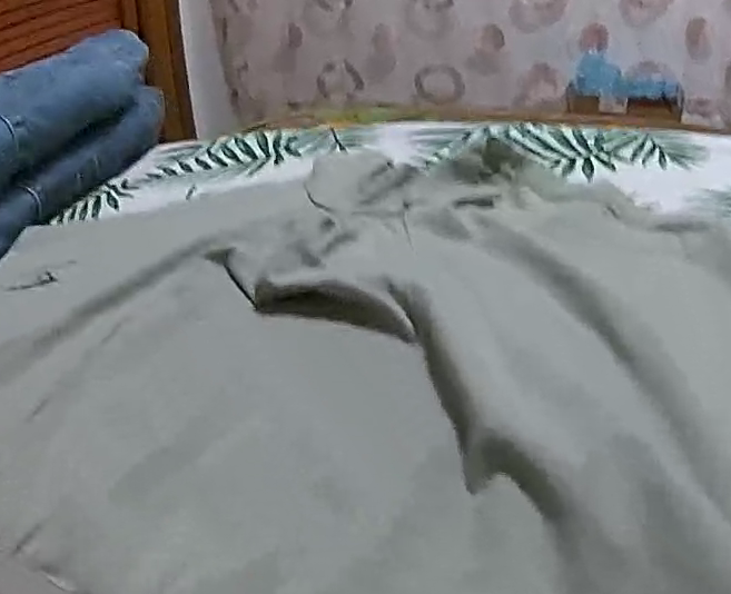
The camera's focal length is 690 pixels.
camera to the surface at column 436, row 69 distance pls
2.10 metres
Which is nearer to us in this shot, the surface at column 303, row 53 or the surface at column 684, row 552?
the surface at column 684, row 552
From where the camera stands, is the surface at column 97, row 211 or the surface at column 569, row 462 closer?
the surface at column 569, row 462
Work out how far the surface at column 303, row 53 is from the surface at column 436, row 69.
0.44 metres
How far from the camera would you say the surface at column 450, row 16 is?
2.02 metres
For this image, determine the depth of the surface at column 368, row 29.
2.11 metres
